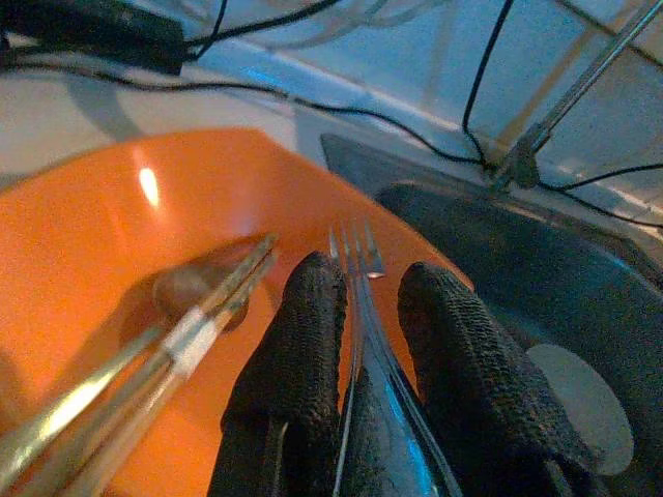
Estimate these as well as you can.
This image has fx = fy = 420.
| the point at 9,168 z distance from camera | 24.0 cm |
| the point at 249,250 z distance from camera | 23.5 cm |
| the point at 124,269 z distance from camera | 19.9 cm |
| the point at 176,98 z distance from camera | 36.6 cm |
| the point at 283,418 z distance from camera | 5.7 cm |
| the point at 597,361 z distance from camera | 59.0 cm |
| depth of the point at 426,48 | 46.0 cm |
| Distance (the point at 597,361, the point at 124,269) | 62.6 cm |
